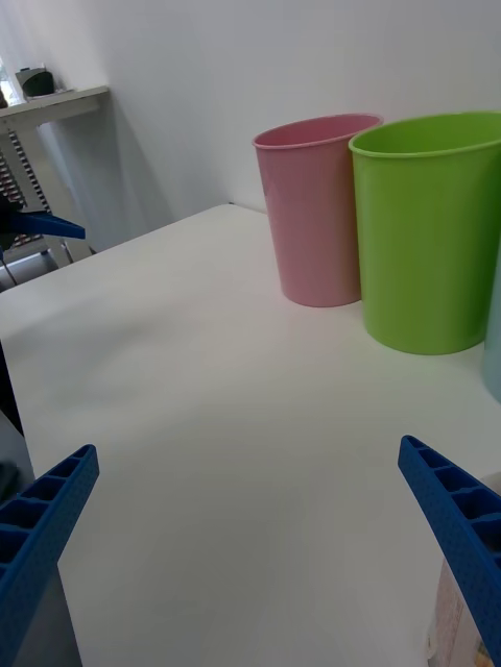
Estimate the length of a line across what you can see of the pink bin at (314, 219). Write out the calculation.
Real span ≈ 26.5 cm
Edges: (314, 119), (351, 302)
Apparent span = √((351 − 314)² + (302 − 119)²) = 187 px
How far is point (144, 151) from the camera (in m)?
1.38
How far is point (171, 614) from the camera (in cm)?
29.2
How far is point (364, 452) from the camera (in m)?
0.37
